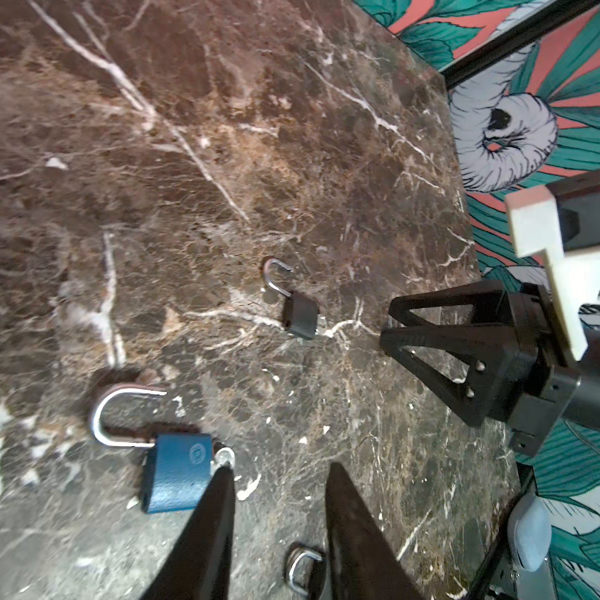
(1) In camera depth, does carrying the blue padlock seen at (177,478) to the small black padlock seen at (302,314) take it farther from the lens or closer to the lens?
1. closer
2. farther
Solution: 2. farther
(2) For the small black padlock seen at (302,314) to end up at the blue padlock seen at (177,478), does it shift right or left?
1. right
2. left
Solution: 2. left
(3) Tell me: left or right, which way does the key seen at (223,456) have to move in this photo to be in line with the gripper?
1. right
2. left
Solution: 1. right
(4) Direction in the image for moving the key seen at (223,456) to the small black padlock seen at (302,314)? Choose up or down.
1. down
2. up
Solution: 2. up
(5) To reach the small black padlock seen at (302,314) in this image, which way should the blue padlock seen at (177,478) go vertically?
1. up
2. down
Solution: 1. up
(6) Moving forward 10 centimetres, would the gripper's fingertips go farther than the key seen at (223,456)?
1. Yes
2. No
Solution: 1. Yes
